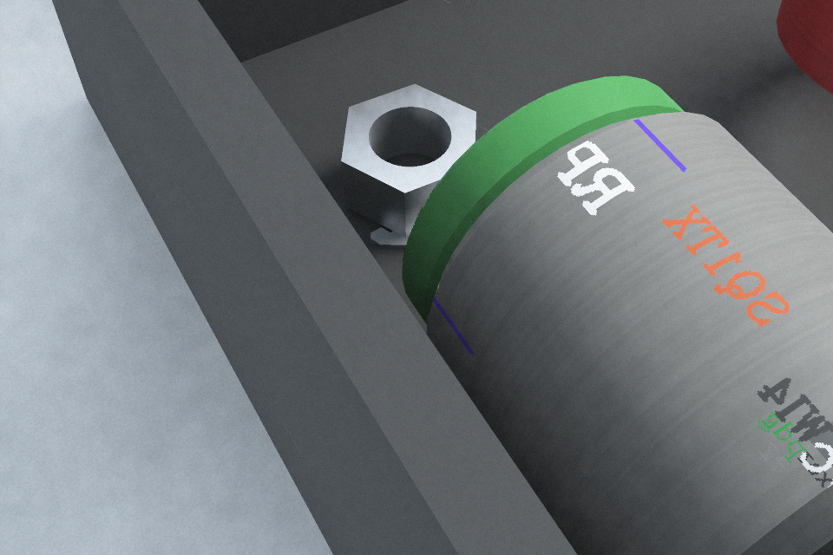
Question: How far away from the viewer does the jar at (638, 323) sit, in mm? Answer in a sentence.
Answer: The jar at (638, 323) is at a depth of 198 millimetres.

Question: Between the nut at (395, 135) and pixel (212, 41), which is further from where the shot was taken? Answer in a sentence.
Answer: Between pixel (212, 41) and the nut at (395, 135), the greater distance from the camera belongs to the nut at (395, 135).

Question: Let me know the depth of pixel (482, 173). (in mm) Answer in a sentence.
Answer: Seen from the camera, pixel (482, 173) lies at a depth of 228 millimetres.

Question: How far back from the lens is pixel (526, 448), in mm? Answer in a sentence.
Answer: Pixel (526, 448) is at a depth of 216 millimetres.

Question: Is pixel (769, 41) at a shallower depth than pixel (640, 419)? Yes or no?
Answer: No.

Question: the camera and pixel (491, 13) more than 870 millimetres apart? Yes or no?
Answer: No.

Question: How far back from the lens is pixel (400, 54), in mm? Answer in a sentence.
Answer: The distance from the camera to pixel (400, 54) is 365 millimetres.

